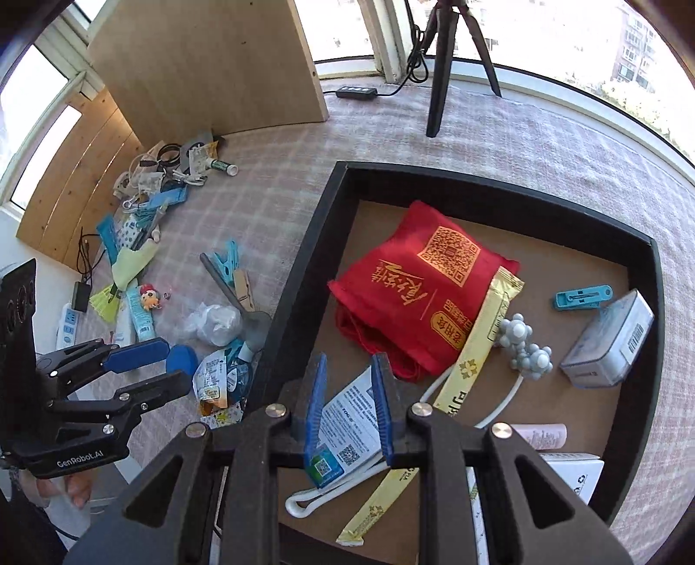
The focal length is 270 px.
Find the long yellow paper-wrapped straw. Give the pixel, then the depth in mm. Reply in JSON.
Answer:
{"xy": [478, 343], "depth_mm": 154}

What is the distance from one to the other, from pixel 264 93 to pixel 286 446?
404 millimetres

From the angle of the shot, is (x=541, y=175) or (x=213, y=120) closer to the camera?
(x=541, y=175)

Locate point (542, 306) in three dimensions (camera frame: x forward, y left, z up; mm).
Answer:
(176, -158, -14)

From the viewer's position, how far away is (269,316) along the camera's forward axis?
233 mm

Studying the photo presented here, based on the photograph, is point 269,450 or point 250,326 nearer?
point 269,450

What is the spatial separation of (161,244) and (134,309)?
0.368 ft

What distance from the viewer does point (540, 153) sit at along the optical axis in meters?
0.22

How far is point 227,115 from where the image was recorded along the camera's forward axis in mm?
339

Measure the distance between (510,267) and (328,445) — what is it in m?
0.19

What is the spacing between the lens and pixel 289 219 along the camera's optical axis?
0.891ft

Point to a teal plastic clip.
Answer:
(582, 298)

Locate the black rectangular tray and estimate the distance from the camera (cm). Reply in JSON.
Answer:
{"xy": [300, 278], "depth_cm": 19.1}

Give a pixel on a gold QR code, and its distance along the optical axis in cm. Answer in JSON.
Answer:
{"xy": [449, 255], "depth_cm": 16.6}

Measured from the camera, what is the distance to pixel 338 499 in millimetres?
172

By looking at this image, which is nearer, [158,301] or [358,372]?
[358,372]

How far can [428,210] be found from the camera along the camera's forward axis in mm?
195

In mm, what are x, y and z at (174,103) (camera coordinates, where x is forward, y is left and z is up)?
(327, 324, 347)

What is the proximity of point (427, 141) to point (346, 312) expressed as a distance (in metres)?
0.21

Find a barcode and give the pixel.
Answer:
(636, 338)

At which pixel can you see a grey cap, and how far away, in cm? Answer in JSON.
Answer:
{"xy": [543, 436], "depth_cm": 13.1}

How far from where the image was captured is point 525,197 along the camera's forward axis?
0.17m

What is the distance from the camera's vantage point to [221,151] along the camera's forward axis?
36.6cm
